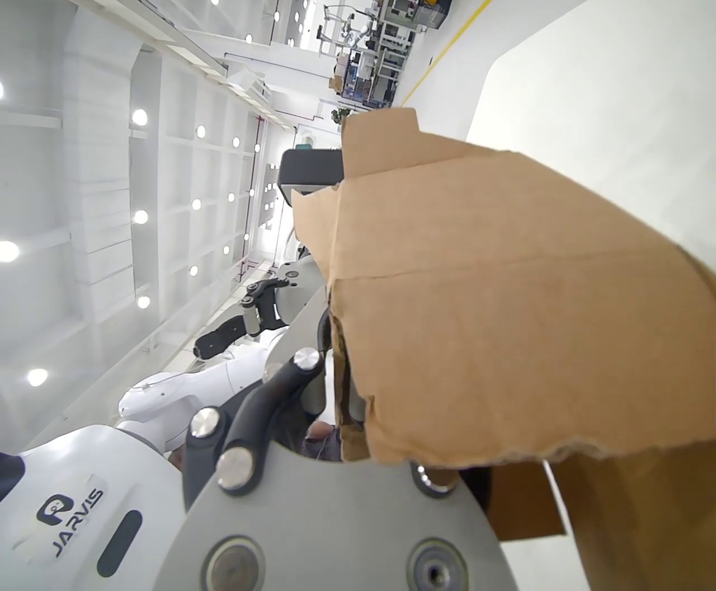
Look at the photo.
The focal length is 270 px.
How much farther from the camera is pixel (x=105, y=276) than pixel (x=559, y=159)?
about 3.82 m

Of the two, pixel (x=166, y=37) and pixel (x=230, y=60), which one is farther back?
pixel (x=230, y=60)

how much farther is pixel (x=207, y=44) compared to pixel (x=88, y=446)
about 4.34 m

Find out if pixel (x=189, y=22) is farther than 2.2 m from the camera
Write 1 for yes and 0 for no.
1

